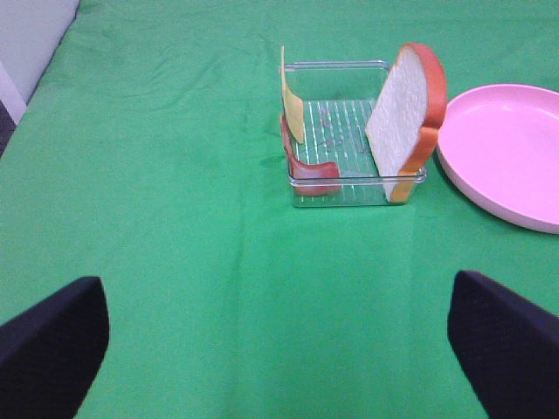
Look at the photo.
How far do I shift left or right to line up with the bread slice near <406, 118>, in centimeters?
12.5 cm to the right.

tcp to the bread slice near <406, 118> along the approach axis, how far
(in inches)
11.8 in.

